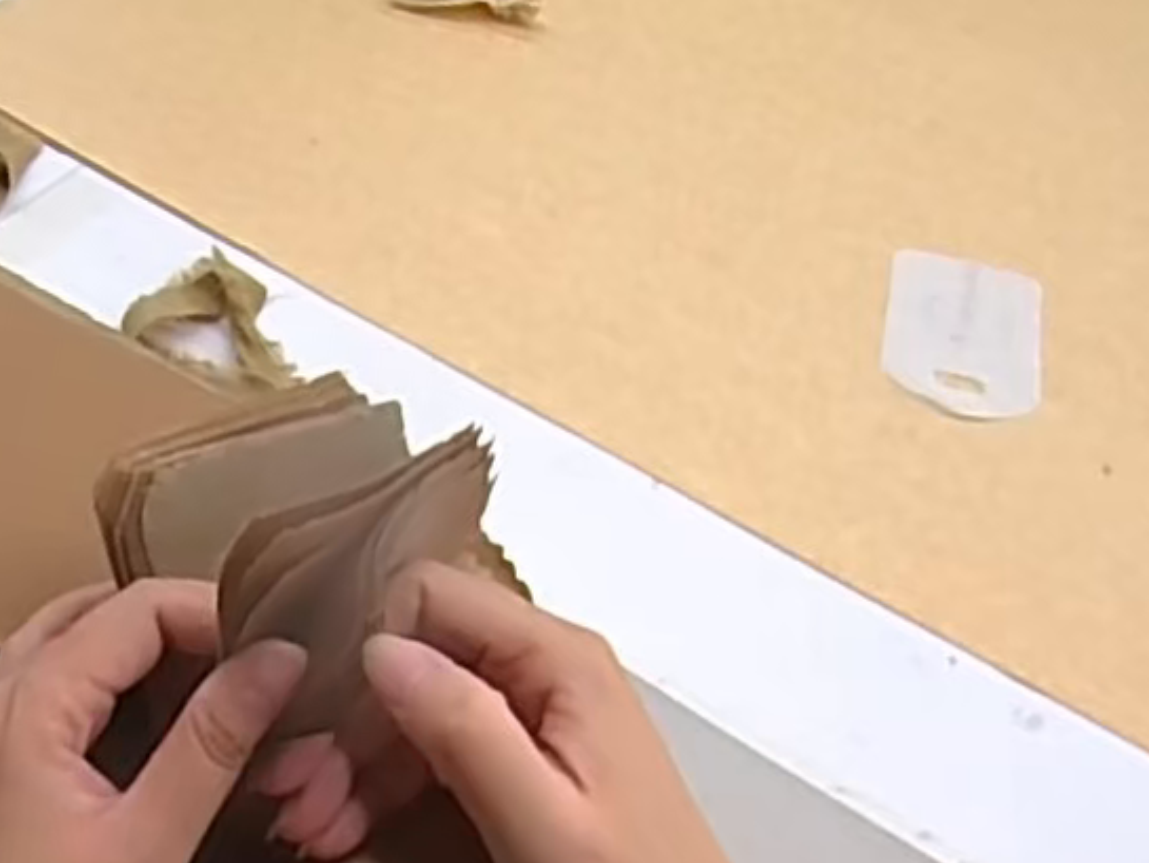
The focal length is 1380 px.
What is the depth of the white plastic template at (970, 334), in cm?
68.2
